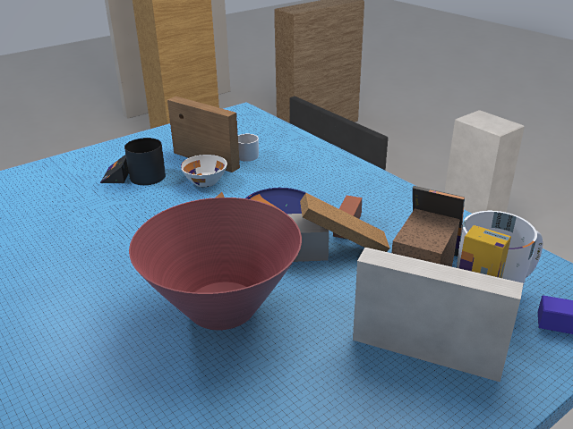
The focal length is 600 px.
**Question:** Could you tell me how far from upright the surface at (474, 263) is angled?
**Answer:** 0°

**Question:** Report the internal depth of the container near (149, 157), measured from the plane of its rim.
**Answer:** 2.5 inches

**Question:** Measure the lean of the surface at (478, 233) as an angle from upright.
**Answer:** 90°

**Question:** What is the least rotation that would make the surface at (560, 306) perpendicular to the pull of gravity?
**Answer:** 0°

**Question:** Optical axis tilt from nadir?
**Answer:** 58°

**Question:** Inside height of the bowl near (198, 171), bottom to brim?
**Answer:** 1.2 inches

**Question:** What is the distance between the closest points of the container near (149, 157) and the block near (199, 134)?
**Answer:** 2.8 inches

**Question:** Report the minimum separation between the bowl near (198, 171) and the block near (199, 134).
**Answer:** 0.6 inches

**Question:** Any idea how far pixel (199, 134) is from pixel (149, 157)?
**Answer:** 4.7 inches

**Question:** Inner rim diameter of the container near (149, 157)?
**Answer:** 2.6 inches

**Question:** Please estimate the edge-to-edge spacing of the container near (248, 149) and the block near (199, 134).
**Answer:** 1.0 inches

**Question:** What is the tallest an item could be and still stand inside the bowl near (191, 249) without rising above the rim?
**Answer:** 4.1 inches

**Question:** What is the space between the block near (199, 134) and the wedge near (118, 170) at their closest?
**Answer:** 3.7 inches

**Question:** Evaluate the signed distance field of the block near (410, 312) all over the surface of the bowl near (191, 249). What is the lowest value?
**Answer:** 3.0 inches

